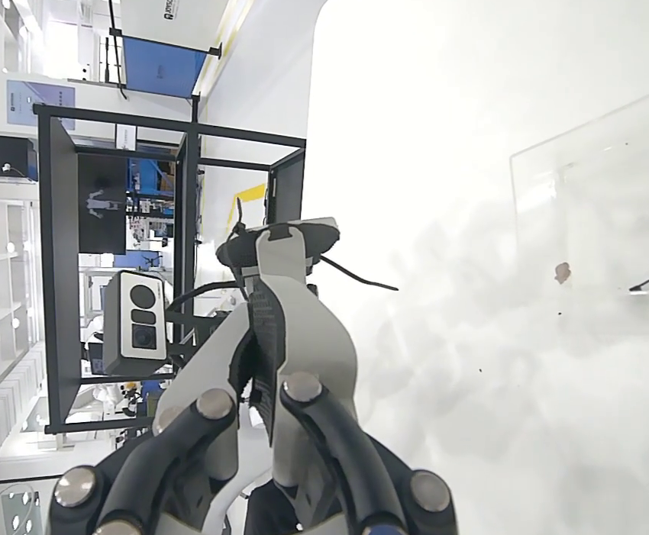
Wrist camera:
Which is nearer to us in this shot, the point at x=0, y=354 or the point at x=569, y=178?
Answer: The point at x=569, y=178.
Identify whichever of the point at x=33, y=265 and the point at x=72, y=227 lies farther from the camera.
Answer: The point at x=33, y=265.
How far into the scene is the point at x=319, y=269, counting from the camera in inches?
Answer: 22.5 inches.
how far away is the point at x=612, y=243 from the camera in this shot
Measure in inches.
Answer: 9.3 inches.
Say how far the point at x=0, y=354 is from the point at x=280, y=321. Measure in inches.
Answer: 227.3 inches.
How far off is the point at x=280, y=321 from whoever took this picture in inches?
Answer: 3.9 inches.
